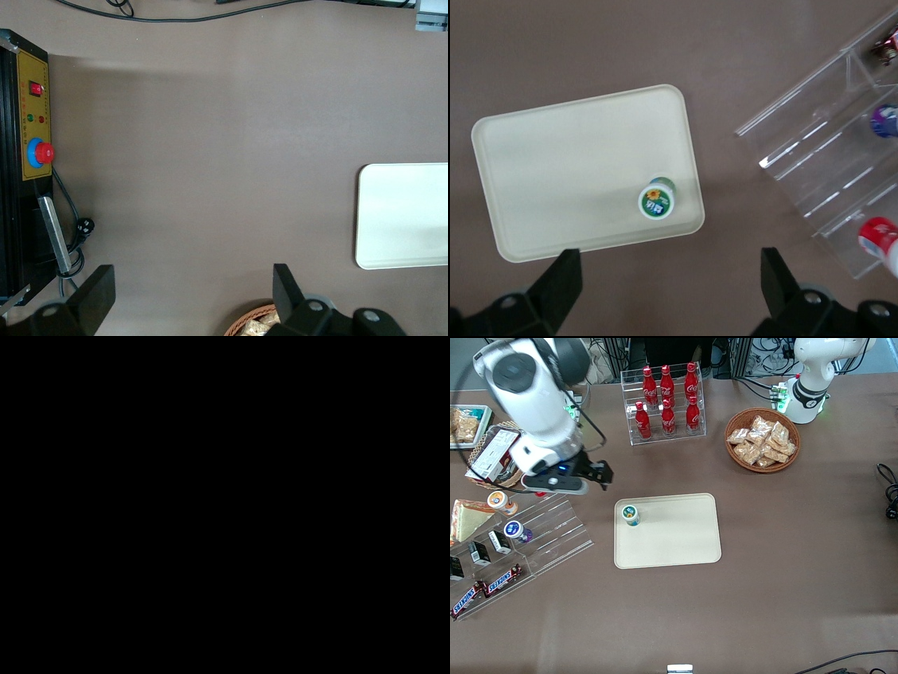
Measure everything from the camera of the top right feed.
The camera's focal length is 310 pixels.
1. how big is the tray near (571, 176) lengthwise
Measure in centimeters.
approximately 39.0cm
2. Could you tell me the width of the tray near (571, 176) (centimeters)?
approximately 27.1cm
3. how far the gum near (658, 200) from the tray near (571, 176)
Measure in centimeters.
approximately 19.6cm
4. Does the gum near (658, 200) or the tray near (571, 176) sit farther from the camera?
the tray
